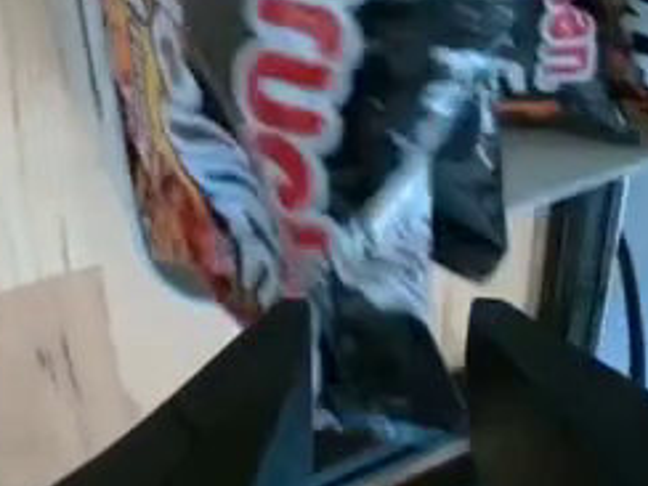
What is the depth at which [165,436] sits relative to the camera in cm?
7.0

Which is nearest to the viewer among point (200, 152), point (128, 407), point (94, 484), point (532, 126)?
point (94, 484)

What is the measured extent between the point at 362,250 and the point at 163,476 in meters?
0.05

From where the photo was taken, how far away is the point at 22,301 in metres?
0.25

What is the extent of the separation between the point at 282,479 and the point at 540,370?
0.03 meters

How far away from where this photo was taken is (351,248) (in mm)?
111

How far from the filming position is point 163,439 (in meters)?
0.07

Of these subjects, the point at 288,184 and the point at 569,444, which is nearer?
the point at 569,444

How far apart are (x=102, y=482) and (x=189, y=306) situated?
0.21m

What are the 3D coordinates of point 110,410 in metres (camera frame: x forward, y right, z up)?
(0.282, -0.070, -0.054)

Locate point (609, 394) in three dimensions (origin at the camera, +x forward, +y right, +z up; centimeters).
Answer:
(7.9, 2.6, -1.4)

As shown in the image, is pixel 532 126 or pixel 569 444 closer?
pixel 569 444

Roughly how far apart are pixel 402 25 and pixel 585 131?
0.13m

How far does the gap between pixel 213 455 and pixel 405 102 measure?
53 mm

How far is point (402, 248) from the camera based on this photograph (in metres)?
0.11

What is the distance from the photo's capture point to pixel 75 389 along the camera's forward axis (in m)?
0.27

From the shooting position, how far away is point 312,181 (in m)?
0.11

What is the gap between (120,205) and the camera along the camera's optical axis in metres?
0.25

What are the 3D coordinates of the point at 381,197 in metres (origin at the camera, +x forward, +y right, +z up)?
(0.108, 0.007, 0.006)

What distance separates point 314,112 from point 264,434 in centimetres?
4.8

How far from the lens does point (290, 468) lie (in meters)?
0.08

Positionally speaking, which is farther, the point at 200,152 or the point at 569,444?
the point at 200,152

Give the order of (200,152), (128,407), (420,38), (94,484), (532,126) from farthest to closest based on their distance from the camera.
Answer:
1. (128,407)
2. (532,126)
3. (200,152)
4. (420,38)
5. (94,484)
